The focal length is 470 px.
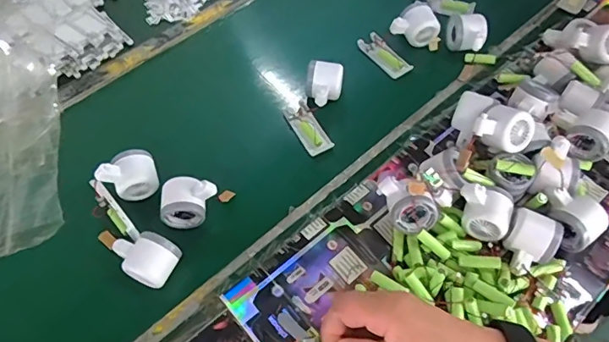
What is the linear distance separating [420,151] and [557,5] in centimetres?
41.2

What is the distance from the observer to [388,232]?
0.638 metres

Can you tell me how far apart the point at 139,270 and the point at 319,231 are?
0.235 meters

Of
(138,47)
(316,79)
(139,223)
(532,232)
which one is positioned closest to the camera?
(532,232)

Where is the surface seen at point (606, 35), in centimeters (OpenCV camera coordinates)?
(44.2, -19.8, 69.2)

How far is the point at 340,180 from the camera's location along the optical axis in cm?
68.5

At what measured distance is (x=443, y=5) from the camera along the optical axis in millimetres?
866

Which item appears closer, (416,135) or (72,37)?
(416,135)

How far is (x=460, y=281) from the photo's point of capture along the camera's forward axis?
58.1 centimetres

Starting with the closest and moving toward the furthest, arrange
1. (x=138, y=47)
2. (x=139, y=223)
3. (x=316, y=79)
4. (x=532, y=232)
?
(x=532, y=232), (x=139, y=223), (x=316, y=79), (x=138, y=47)

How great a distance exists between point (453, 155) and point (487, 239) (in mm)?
118

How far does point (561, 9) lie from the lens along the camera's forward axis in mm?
841

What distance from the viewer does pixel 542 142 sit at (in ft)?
2.133

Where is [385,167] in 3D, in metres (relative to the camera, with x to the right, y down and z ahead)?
(0.118, -0.006, 0.688)

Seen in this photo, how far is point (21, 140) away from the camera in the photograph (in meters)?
0.168

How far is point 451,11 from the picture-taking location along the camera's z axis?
0.861m

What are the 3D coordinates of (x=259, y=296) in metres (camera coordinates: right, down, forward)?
(-0.057, 0.158, 0.596)

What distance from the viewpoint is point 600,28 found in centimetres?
70.5

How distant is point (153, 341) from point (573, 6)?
87.4 cm

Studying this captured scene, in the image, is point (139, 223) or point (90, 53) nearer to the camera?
point (139, 223)

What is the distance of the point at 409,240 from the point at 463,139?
17.8 cm

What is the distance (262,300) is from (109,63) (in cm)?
50.3

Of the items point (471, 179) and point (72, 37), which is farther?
point (72, 37)
